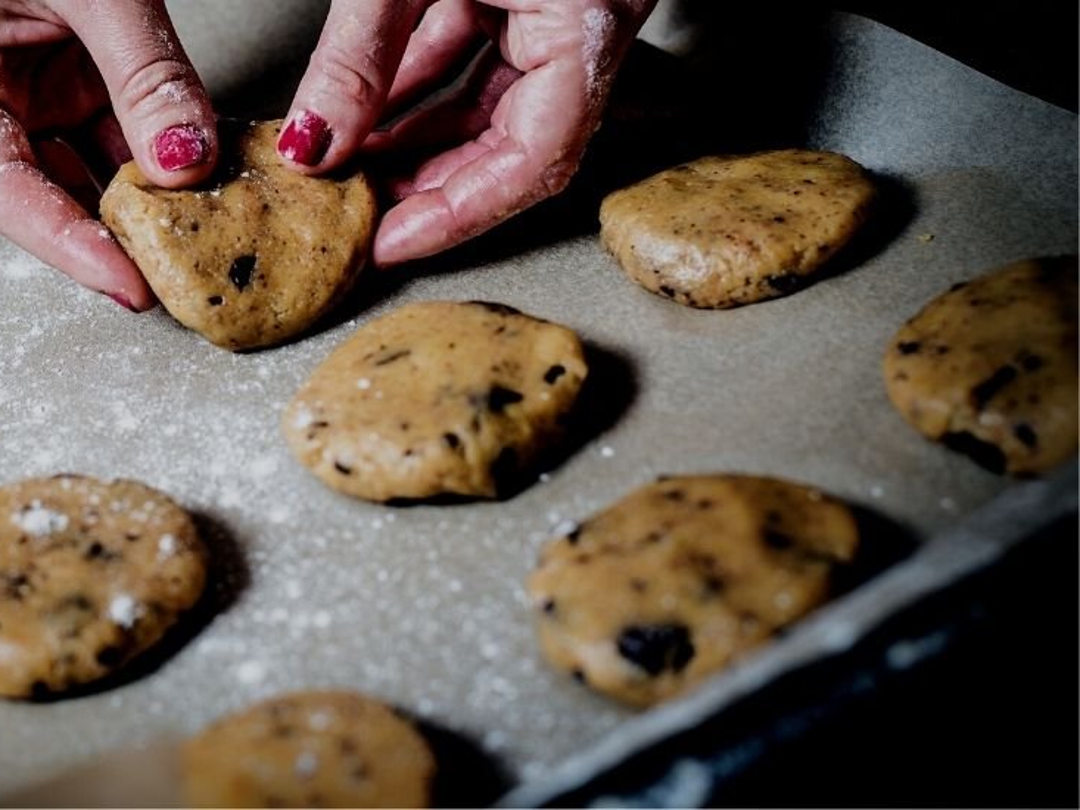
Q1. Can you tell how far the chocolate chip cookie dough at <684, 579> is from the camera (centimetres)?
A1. ~34.4 centimetres.

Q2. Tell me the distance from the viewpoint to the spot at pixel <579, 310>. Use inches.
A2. ~17.2 inches.

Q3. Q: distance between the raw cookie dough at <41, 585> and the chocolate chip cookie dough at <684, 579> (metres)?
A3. ~0.142 metres.

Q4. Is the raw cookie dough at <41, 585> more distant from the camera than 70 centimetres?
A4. Nope.

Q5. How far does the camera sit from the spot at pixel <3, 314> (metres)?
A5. ~0.469 metres.

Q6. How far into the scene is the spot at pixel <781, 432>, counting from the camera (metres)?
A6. ~0.387 metres.

